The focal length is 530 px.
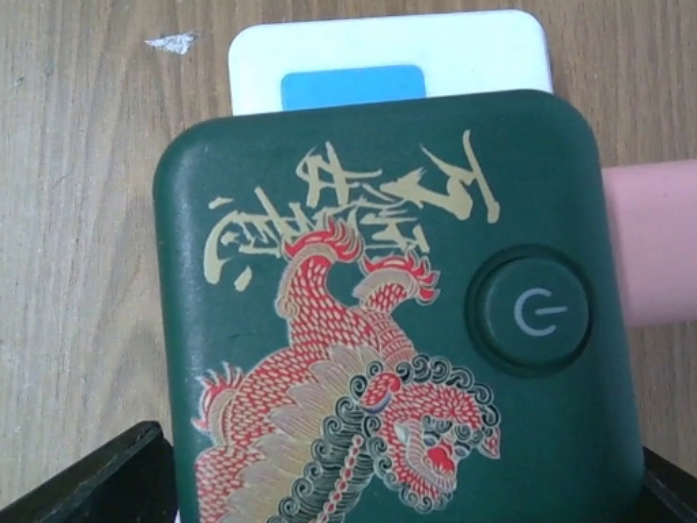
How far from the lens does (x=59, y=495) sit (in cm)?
7.0

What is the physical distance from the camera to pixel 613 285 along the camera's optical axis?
62 mm

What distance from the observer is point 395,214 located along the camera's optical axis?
0.059m

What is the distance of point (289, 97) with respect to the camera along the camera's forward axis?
0.125m

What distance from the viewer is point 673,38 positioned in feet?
0.535

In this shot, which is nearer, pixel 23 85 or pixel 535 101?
pixel 535 101

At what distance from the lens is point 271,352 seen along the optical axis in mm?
59

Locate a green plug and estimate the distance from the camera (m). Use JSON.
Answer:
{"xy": [391, 346], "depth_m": 0.059}

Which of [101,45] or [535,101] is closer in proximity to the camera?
[535,101]

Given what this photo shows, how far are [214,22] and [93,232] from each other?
0.070 m

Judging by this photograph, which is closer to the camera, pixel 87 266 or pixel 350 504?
pixel 350 504

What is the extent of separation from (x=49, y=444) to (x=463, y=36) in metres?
0.150

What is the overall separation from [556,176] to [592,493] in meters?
0.037

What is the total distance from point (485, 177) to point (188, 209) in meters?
0.033

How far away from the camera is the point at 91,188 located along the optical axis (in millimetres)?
151

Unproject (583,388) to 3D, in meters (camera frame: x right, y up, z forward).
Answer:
(0.027, -0.015, 0.060)

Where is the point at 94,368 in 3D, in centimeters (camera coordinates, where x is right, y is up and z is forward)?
(-6.9, -2.9, 14.6)

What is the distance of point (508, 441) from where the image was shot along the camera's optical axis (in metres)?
0.059
